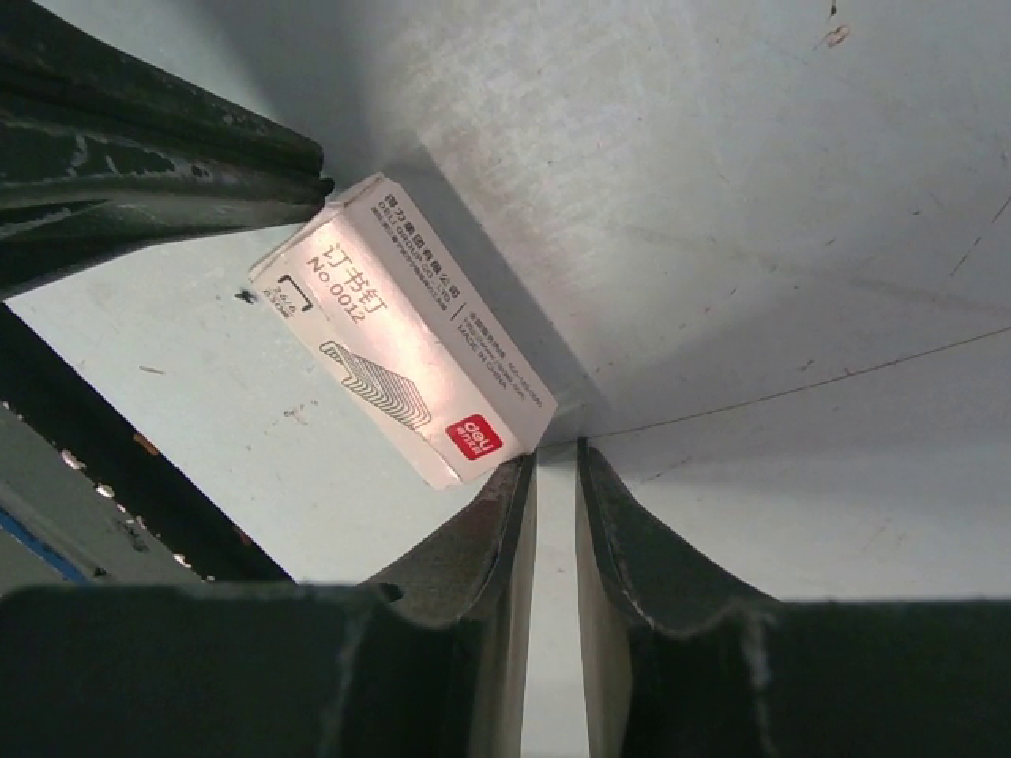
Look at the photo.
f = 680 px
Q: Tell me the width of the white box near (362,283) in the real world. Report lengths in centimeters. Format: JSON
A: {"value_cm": 3.0}
